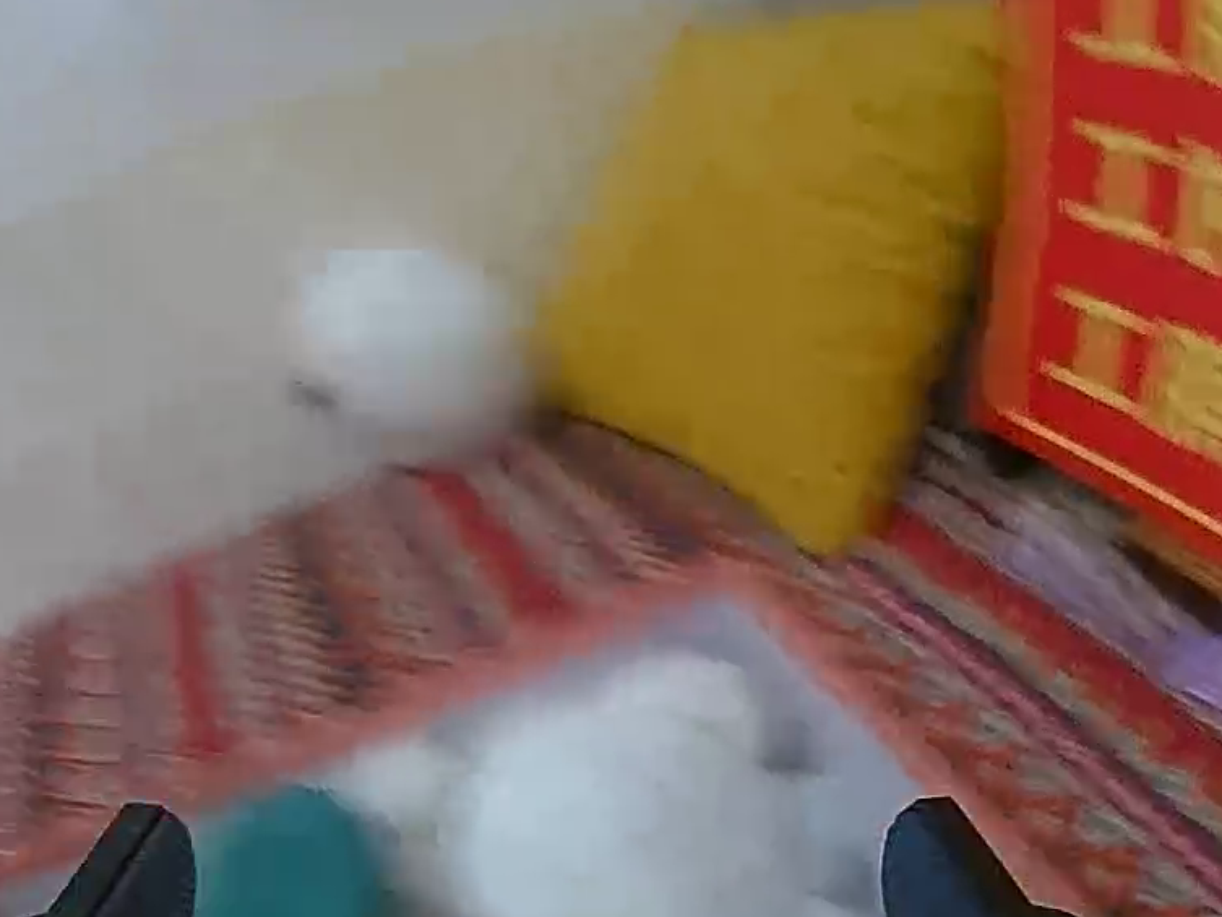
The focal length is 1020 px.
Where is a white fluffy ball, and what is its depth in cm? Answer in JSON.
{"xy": [413, 341], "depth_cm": 74.5}
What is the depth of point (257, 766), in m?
0.39
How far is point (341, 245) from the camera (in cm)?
78.9
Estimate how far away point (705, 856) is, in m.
0.34
